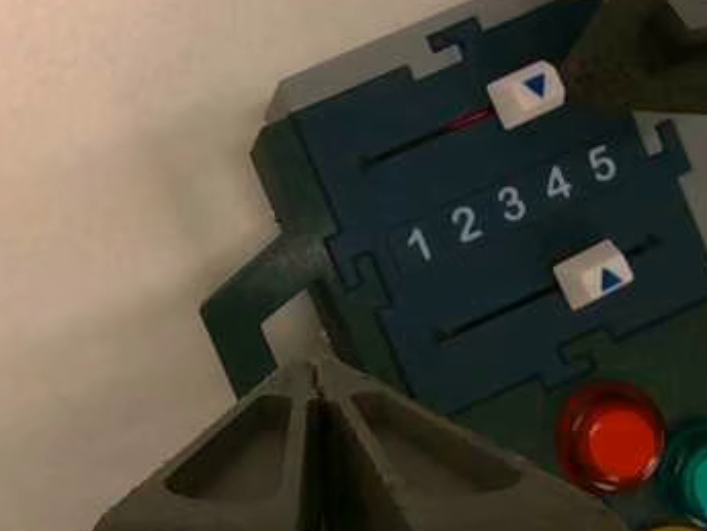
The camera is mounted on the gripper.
**Guess how far the point at (x=523, y=48) is from the lens. I need it in inches. No need to be exact. Digits only.**
11

**what's the real distance the point at (x=246, y=23) to the point at (x=523, y=48)
I need it in inches. No need to be exact. Digits only.**
5

**What's the z-distance of the point at (x=246, y=23) from the camera, in inches? No need to be exact. Digits only.**
13

**Nearer to camera: the point at (x=689, y=244), or the point at (x=64, y=224)?**
point at (x=689, y=244)

**Estimate the distance from the camera to the point at (x=50, y=17). I need it in inches. No need to be exact. Digits only.**
13

